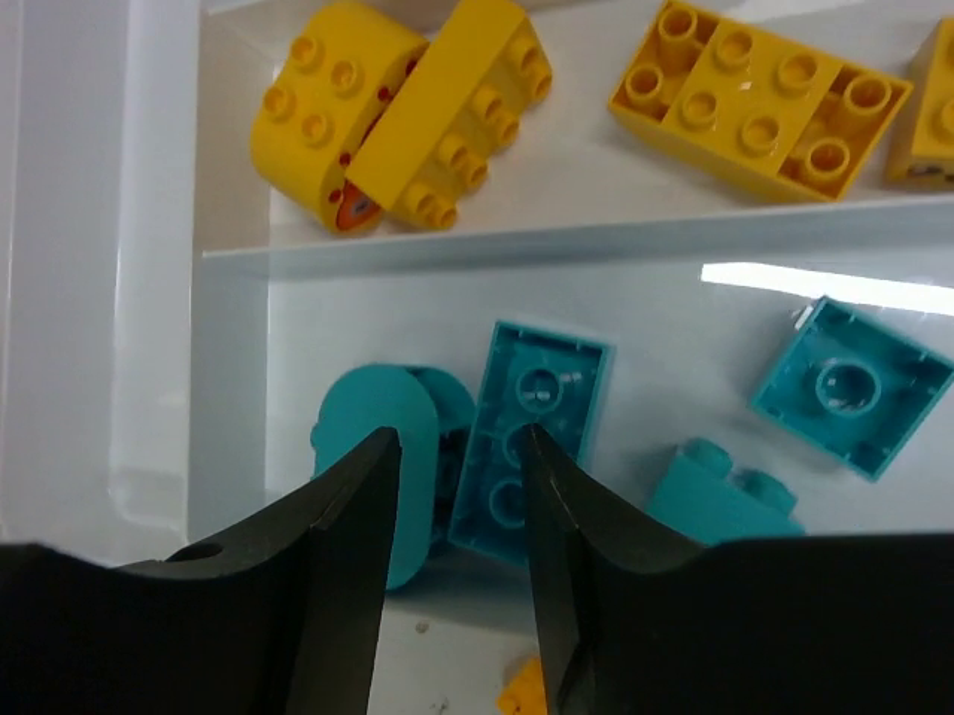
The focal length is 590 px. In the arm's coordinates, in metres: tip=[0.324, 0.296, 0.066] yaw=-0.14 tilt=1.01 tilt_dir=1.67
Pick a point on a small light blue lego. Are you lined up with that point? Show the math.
Small light blue lego: pixel (853, 386)
Spot straight below the gripper: (480, 436)
Error right in the image ≈ 0.090 m
Error up in the image ≈ 0.011 m
Image right, in the arm's axes = (cos(yaw), sin(yaw)) = (cos(-0.14), sin(-0.14)) = (0.990, -0.140)
Image up, in the arm's axes = (-sin(yaw), cos(yaw)) = (0.140, 0.990)
Move = error right · image right + error up · image up = 0.090 · (0.990, -0.140) + 0.011 · (0.140, 0.990) = (0.091, -0.002) m
New position = tip + move = (0.324, 0.296) + (0.091, -0.002) = (0.415, 0.294) m
Length of the move = √(0.091² + (-0.002)²) = 0.091 m
Lined up (within 0.02 m)? 0.091 ≥ 0.02, so no
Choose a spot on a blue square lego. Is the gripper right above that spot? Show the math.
Blue square lego: pixel (541, 376)
Spot straight below the gripper: (480, 436)
Error right in the image ≈ 0.017 m
Error up in the image ≈ 0.016 m
Image right, in the arm's axes = (cos(yaw), sin(yaw)) = (cos(-0.14), sin(-0.14)) = (0.990, -0.140)
Image up, in the arm's axes = (-sin(yaw), cos(yaw)) = (0.140, 0.990)
Move = error right · image right + error up · image up = 0.017 · (0.990, -0.140) + 0.016 · (0.140, 0.990) = (0.019, 0.013) m
New position = tip + move = (0.324, 0.296) + (0.019, 0.013) = (0.343, 0.309) m
Length of the move = √(0.019² + 0.013²) = 0.023 m
Lined up (within 0.02 m)? 0.023 ≥ 0.02, so no
